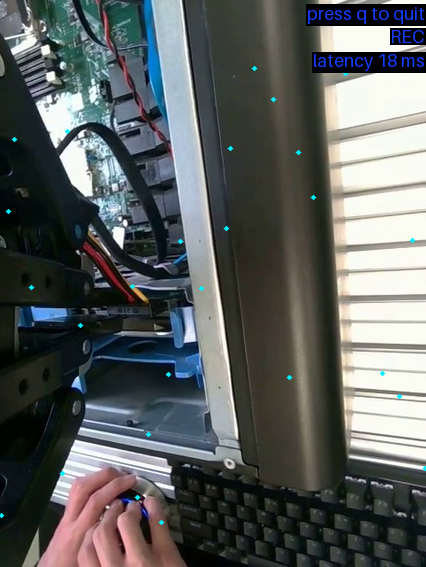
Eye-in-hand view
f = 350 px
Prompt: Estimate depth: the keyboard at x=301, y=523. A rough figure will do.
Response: 0.29 m

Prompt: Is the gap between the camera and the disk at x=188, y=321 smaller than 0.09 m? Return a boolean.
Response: False

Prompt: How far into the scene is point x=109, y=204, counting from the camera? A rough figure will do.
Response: 0.32 m

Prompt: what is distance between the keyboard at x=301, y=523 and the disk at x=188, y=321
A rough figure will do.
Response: 0.25 m

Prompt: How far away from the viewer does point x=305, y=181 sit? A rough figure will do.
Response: 0.11 m

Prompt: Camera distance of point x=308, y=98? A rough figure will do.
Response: 0.10 m

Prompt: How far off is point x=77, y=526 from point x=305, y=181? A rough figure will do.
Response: 0.44 m

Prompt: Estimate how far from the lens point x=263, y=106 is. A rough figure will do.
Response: 0.10 m

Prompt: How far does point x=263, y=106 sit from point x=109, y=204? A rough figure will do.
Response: 0.24 m

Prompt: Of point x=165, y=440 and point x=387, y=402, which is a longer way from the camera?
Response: Point x=387, y=402

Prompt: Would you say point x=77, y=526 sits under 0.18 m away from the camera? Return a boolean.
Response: False

